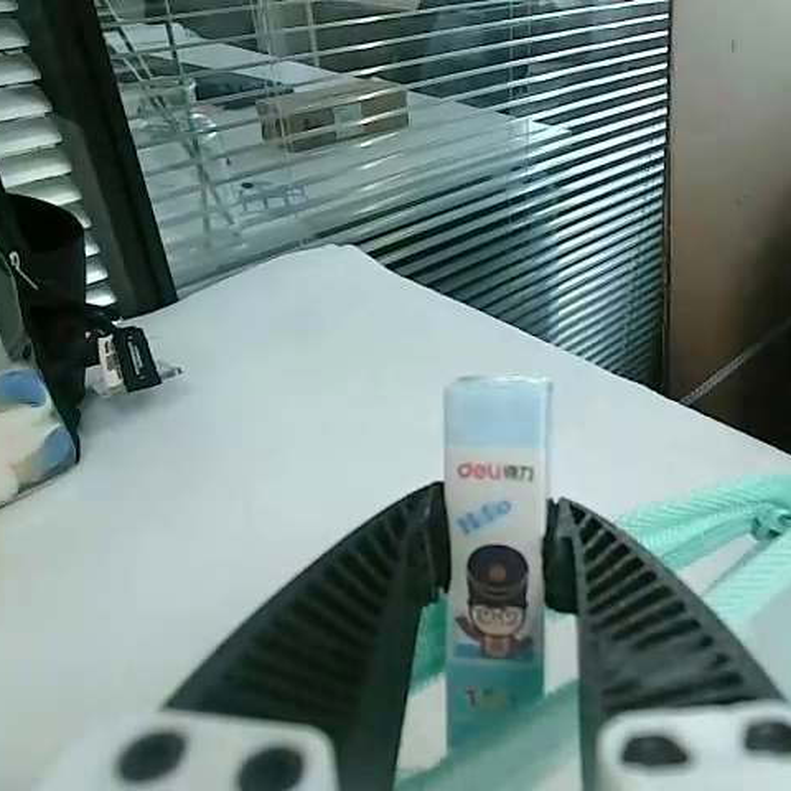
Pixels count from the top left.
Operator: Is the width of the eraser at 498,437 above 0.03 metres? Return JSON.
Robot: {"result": false}
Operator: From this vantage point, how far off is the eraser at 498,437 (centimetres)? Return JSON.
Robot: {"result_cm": 13.3}
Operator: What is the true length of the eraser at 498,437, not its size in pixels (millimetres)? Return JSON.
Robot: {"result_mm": 63}
